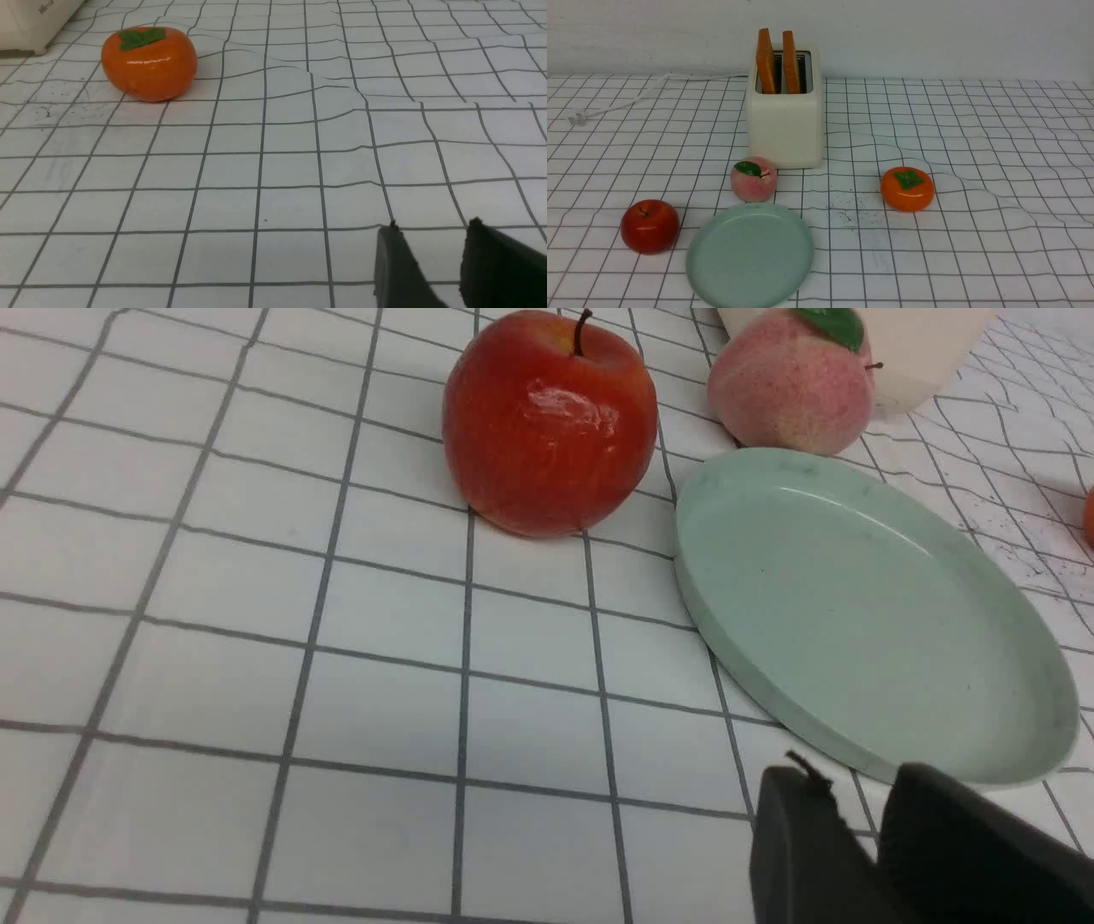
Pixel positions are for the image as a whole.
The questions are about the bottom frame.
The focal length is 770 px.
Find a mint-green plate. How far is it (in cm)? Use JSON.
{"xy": [855, 590], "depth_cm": 34.8}
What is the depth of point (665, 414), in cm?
39.5
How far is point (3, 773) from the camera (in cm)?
17.5
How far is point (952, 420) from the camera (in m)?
0.527
